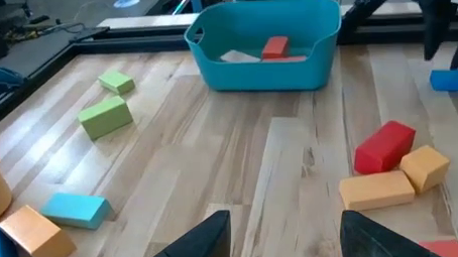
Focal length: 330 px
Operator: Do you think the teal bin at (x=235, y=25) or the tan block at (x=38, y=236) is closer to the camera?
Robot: the tan block
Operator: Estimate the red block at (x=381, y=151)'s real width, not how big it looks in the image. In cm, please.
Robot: 3.7 cm
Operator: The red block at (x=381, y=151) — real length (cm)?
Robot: 6.6 cm
